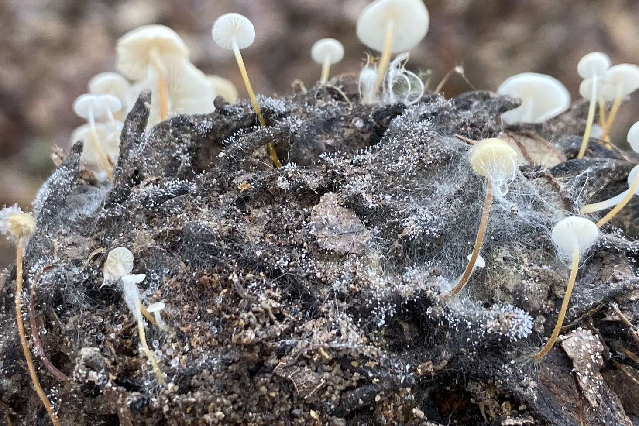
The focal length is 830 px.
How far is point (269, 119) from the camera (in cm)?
9.7
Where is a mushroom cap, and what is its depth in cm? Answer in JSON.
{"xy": [537, 94], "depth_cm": 11.4}
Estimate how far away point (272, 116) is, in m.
0.097
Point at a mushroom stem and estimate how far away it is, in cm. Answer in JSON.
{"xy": [24, 338], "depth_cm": 9.0}
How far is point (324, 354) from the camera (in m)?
0.083
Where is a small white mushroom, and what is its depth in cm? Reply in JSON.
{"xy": [497, 180], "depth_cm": 8.8}
